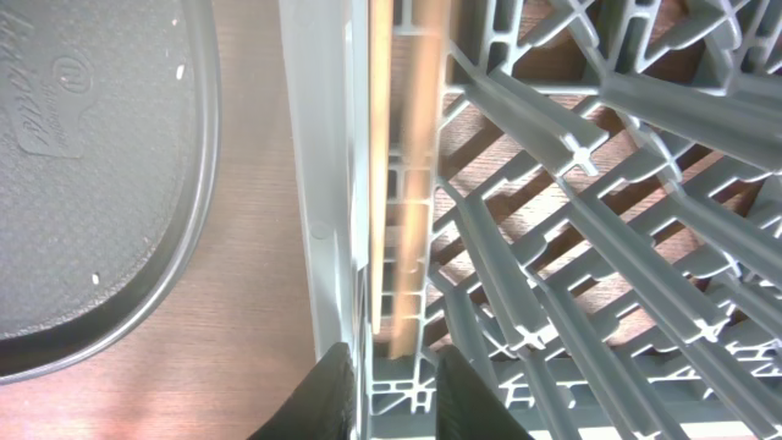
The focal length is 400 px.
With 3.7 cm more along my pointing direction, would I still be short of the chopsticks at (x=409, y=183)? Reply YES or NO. YES
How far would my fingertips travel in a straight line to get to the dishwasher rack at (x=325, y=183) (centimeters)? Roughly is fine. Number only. 5
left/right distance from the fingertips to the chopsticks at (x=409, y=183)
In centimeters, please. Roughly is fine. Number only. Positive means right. +1
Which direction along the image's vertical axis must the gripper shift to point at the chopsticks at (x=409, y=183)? up
